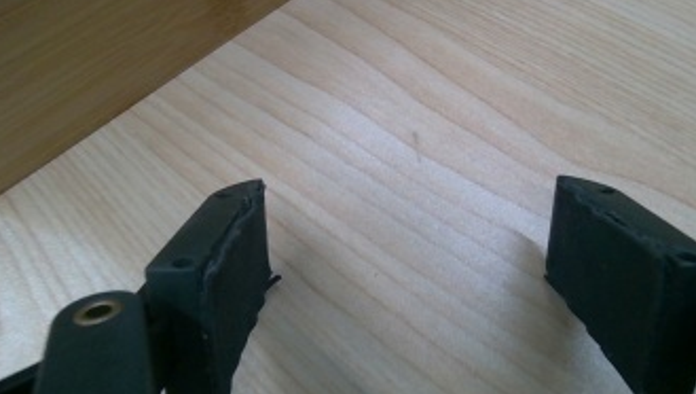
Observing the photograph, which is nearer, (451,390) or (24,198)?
(451,390)

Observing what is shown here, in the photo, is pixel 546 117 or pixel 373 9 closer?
pixel 546 117

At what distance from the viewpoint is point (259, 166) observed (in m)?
0.122

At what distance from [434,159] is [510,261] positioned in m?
0.032

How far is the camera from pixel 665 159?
0.376 ft

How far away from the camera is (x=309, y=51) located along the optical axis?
0.140m

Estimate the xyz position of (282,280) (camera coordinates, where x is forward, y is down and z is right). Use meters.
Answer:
(0.107, 0.019, -0.015)

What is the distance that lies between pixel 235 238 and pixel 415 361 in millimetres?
48

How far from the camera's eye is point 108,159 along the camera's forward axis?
0.412ft

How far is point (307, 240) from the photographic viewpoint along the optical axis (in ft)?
0.364

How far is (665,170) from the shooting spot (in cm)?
11.3

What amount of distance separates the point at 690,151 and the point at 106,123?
0.159 metres

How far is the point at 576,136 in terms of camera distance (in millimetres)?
120

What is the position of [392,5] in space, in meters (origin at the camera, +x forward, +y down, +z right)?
(0.148, -0.063, 0.015)

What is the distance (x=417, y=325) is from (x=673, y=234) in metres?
0.053

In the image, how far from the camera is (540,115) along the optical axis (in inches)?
4.87

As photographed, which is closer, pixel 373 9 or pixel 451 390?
pixel 451 390

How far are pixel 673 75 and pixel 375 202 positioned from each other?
9.6 centimetres

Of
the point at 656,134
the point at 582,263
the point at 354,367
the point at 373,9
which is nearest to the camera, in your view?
the point at 582,263

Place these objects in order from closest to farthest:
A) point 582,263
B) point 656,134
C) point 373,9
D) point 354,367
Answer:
point 582,263
point 354,367
point 656,134
point 373,9

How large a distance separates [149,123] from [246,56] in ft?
0.115

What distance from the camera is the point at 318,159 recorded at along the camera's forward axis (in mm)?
121

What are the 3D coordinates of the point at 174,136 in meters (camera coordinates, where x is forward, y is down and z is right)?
(0.128, -0.017, -0.048)
